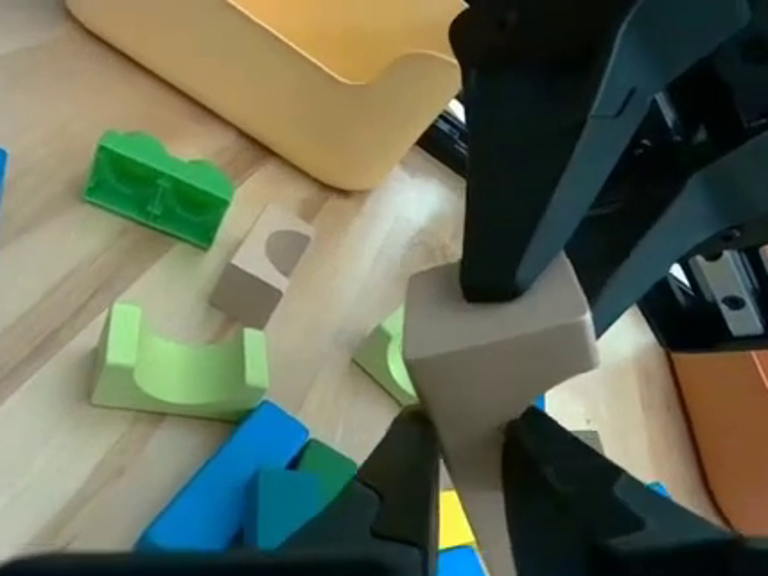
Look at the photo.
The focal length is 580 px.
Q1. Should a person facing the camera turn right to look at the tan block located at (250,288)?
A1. yes

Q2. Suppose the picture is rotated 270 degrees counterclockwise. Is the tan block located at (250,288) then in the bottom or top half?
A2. top

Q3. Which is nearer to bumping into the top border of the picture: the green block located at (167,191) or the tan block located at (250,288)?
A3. the green block

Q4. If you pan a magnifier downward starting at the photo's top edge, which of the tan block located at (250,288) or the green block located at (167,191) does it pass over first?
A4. the green block

